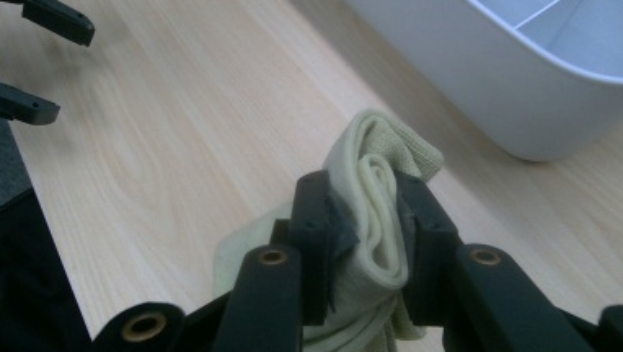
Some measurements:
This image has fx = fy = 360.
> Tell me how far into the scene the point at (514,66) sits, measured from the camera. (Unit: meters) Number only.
0.154
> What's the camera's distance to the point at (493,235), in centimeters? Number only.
18.4
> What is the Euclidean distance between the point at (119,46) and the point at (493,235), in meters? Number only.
0.291
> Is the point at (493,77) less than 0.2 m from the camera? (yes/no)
Yes.
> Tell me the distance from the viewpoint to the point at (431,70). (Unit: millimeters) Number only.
214
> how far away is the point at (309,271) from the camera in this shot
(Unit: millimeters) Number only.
75
